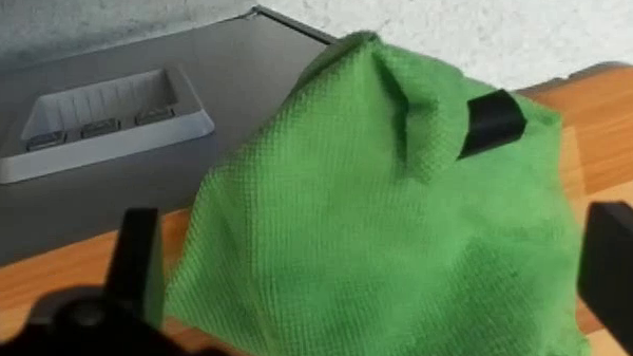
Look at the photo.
Checking: how far is the towel near (x=386, y=243) from my camera right now?
(A) 0.07 m
(B) 0.18 m
(C) 0.27 m
(D) 0.11 m
-> C
Along the viewing direction, how far away is the point at (x=563, y=89)?
(A) 0.16 m
(B) 0.30 m
-> B
The point at (x=0, y=288) or the point at (x=627, y=260), farther from camera?
(A) the point at (x=627, y=260)
(B) the point at (x=0, y=288)
-> B
Depth of the point at (x=495, y=286) from the viewer?
(A) 0.27 m
(B) 0.56 m
-> A
Given the point at (x=74, y=172) and the point at (x=178, y=301), return the one farther from the camera.
(A) the point at (x=74, y=172)
(B) the point at (x=178, y=301)
-> A
Where along the depth axis is the point at (x=538, y=137), counting from the camera?
(A) 0.18 m
(B) 0.28 m
(C) 0.44 m
(D) 0.69 m
-> B
